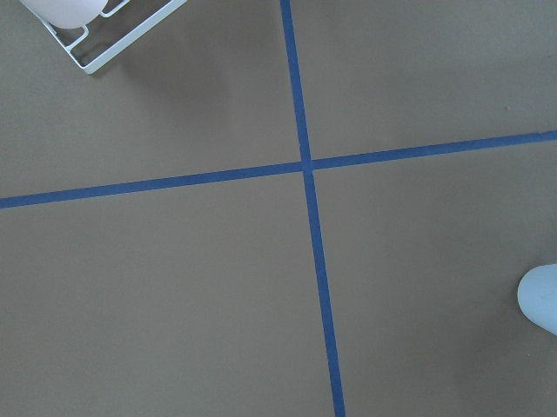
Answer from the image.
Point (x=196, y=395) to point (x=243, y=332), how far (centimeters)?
7.4 cm.
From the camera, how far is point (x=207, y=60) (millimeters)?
405 mm.
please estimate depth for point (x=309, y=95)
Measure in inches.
15.8 in.
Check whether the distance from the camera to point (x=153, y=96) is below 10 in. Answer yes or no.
No.
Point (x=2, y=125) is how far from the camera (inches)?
15.8 in.
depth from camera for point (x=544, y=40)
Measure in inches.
16.0 in.
